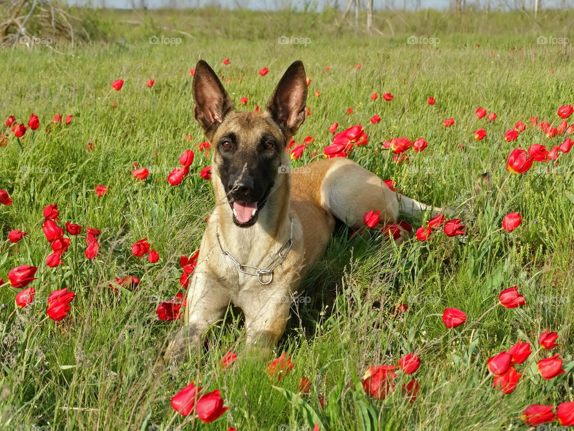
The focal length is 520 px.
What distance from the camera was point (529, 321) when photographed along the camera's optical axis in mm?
2353

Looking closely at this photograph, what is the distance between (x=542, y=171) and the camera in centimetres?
360

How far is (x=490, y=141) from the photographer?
176 inches

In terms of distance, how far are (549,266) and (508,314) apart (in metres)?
0.67

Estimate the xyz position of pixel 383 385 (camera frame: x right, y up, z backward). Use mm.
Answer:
(337, -592, -1809)

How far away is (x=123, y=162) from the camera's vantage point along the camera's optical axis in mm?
4368

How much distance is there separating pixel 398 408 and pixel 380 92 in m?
4.72

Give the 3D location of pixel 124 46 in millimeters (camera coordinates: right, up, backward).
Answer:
(-3523, 3663, -11083)

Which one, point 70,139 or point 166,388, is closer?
point 166,388

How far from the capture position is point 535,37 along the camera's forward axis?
466 inches

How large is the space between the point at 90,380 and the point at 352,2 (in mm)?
15773

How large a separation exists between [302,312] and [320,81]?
486 centimetres

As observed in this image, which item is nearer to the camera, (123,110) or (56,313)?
(56,313)

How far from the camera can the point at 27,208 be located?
3.63m

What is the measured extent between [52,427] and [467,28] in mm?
15662

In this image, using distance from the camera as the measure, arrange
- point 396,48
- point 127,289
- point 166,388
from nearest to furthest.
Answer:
1. point 166,388
2. point 127,289
3. point 396,48

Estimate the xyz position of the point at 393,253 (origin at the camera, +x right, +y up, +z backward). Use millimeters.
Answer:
(626, -223, -3047)

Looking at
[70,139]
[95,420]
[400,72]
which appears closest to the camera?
[95,420]

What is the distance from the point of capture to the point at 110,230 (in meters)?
3.40

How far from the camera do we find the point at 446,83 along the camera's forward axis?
686 centimetres

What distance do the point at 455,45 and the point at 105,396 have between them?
1145 centimetres

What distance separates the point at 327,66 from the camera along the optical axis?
7604mm
